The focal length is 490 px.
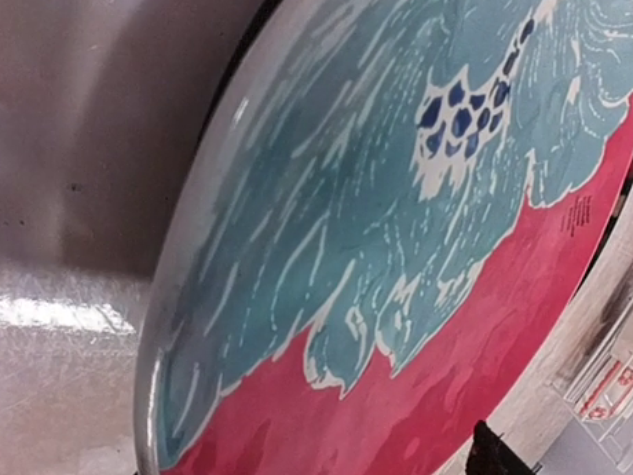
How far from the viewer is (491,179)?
145mm

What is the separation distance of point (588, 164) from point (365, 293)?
0.374 feet

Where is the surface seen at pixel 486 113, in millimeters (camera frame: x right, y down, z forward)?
(48, -35, 129)

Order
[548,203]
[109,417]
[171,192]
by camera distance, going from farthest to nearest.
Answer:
[548,203] > [109,417] > [171,192]

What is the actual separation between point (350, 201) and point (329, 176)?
0.038 feet

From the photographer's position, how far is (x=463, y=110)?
122 millimetres

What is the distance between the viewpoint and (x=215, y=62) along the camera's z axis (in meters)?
0.10

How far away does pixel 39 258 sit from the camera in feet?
0.31

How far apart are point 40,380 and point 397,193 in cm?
10.4

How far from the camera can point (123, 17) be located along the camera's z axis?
0.266 ft

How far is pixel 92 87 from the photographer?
85mm

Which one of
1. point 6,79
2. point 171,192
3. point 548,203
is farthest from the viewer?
point 548,203

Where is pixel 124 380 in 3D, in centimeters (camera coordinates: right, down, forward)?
(-5.4, 4.0, 12.6)

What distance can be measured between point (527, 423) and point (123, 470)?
0.45 m

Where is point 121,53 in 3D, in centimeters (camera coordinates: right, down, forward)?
(-3.8, -3.5, 8.5)

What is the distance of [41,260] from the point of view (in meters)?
0.10

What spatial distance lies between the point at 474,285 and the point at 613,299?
35.8 cm

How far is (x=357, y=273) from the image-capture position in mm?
122

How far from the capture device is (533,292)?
0.611ft

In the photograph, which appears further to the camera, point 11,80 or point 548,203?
point 548,203

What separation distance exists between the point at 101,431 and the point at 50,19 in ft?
0.37

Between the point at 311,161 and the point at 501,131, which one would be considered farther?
the point at 501,131

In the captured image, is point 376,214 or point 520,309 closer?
point 376,214
